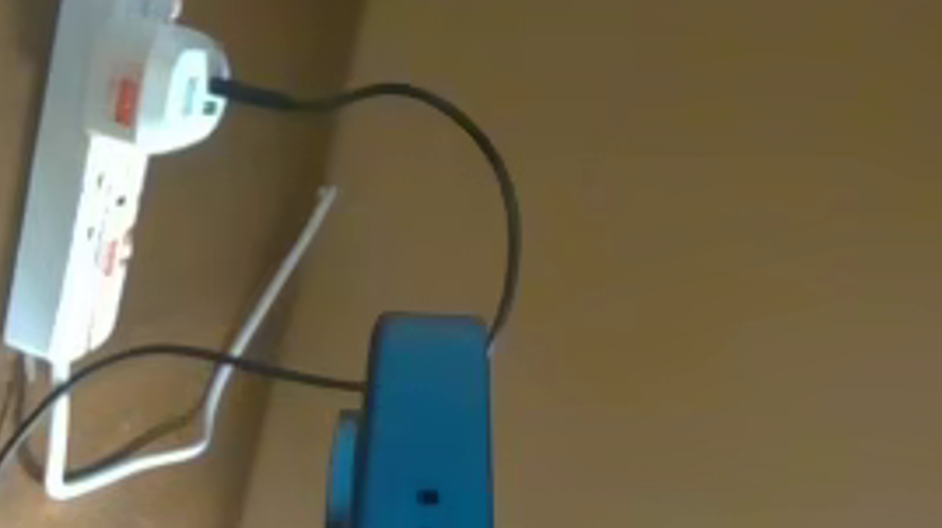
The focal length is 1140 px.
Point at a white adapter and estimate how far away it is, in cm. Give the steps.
Location: (134, 106)
Edges: (44, 106), (206, 136)
Size in the image = sqrt((206 - 44)^2 + (136 - 106)^2) = 165 px
Actual size: about 6.5 cm
Depth = focal length * actual size / size in the image = 1140 * 6.5 / 165 = 44.9 cm
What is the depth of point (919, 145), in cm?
72.9
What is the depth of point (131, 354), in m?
0.62
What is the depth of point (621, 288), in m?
0.80
